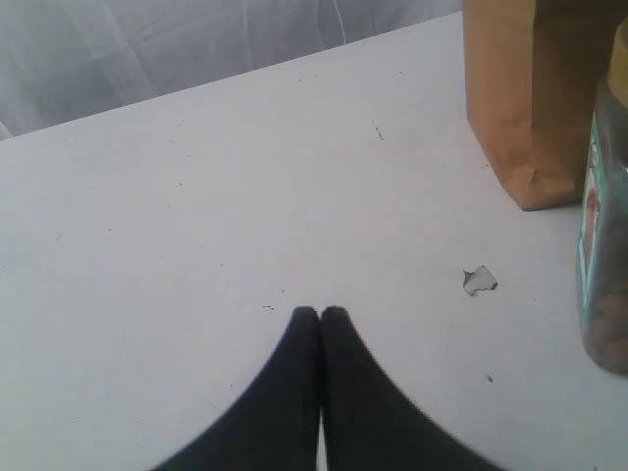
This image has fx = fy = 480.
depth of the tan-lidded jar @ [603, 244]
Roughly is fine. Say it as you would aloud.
Eight inches

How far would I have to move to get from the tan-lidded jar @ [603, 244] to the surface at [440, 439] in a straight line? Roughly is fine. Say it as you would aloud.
Seven inches

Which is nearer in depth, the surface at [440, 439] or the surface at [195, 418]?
The surface at [440, 439]

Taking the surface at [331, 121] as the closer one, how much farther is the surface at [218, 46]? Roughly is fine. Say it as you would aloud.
Eight inches

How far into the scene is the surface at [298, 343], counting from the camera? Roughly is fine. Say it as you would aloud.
Four inches

